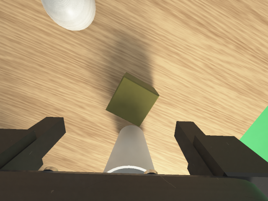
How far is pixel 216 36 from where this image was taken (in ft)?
0.580

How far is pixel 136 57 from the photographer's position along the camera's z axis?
7.33 inches

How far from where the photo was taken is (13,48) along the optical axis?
0.603 feet

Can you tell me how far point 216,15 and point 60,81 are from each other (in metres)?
0.248

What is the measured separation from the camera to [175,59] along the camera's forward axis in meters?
0.187

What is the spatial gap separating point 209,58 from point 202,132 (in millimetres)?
147

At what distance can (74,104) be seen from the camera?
21.0cm

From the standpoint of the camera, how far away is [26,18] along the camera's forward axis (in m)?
0.172

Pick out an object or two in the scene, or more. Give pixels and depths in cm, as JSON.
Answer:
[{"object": "ball", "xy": [70, 13], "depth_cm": 12.7}, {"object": "cube", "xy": [132, 99], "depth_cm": 15.3}, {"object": "cup", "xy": [129, 153], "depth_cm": 14.3}]

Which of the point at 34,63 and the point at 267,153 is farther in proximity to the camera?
the point at 267,153

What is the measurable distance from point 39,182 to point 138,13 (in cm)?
19.9

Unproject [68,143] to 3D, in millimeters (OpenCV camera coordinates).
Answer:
(-125, 83, 235)

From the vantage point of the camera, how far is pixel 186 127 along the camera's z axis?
0.305 ft

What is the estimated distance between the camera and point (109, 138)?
0.231 meters

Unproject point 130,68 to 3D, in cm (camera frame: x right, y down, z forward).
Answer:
(-0.6, -4.9, 19.1)

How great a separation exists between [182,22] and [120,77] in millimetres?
118

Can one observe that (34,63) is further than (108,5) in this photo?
Yes

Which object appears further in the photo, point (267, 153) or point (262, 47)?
point (267, 153)
